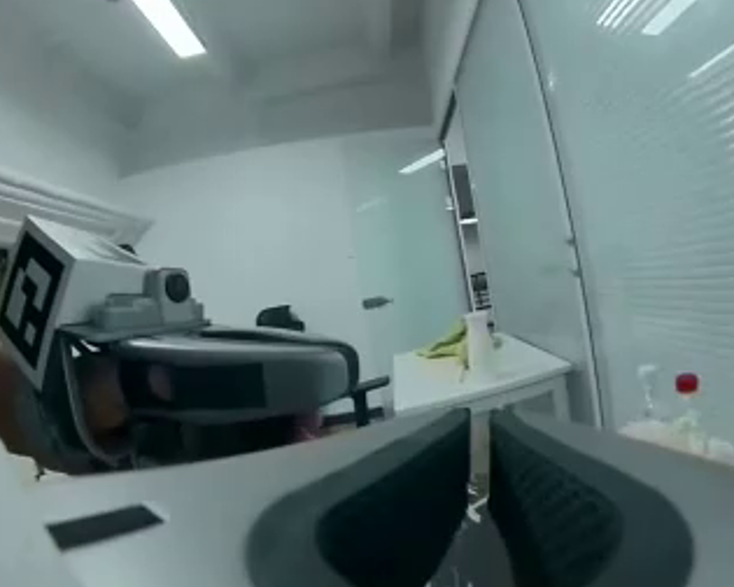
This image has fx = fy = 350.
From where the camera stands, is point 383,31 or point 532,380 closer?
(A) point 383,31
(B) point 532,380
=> B
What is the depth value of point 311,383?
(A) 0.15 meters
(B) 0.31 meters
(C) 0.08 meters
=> A
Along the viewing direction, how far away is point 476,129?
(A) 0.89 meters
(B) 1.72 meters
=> B
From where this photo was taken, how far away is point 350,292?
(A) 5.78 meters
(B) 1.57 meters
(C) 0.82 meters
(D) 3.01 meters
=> D
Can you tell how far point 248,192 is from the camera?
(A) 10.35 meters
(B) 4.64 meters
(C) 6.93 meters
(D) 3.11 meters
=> D
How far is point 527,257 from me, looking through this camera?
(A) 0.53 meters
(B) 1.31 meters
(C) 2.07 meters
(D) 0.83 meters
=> B
